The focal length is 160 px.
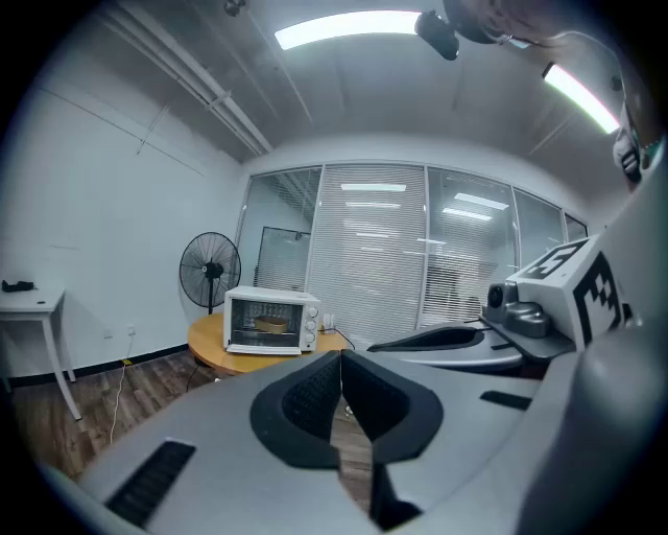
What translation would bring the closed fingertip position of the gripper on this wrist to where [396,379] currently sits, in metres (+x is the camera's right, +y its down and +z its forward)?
(0.019, -0.001, -0.048)

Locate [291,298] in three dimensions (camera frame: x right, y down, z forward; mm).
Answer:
(-203, 135, 681)

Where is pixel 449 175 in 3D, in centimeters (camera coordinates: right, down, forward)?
(114.8, -95.5, 126.9)

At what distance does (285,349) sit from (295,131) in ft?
8.423

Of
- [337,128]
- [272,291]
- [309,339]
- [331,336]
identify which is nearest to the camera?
[309,339]

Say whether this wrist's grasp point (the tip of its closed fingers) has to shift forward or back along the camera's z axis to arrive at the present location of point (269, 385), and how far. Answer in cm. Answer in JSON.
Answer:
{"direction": "back", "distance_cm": 5.1}

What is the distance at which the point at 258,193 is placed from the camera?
6.058 ft

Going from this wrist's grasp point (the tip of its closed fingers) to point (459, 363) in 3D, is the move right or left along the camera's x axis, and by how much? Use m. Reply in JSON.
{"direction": "right", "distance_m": 0.065}

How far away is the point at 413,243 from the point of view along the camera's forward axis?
1331 mm

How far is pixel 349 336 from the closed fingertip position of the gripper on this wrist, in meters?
1.428

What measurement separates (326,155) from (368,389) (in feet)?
6.775

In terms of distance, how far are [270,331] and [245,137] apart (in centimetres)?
230.8

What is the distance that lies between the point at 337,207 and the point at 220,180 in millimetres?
1684

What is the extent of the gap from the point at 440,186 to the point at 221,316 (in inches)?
87.89

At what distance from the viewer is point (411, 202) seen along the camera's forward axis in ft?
4.451

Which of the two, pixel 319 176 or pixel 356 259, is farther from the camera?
pixel 319 176

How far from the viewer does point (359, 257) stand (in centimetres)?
143.7

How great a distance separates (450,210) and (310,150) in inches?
67.37

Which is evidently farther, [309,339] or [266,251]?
[266,251]

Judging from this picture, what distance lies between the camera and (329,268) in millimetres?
1494

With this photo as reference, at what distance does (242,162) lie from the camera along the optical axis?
194.1 cm

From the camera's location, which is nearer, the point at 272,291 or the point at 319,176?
the point at 272,291

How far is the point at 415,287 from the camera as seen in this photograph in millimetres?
1300

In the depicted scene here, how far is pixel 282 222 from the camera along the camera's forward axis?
1730 mm

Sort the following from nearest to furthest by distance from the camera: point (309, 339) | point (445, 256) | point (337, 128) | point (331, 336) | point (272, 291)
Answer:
1. point (309, 339)
2. point (272, 291)
3. point (331, 336)
4. point (445, 256)
5. point (337, 128)

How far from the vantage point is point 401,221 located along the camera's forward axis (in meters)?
1.370

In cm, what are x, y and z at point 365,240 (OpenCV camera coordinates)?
(26.7, -25.4, 143.4)
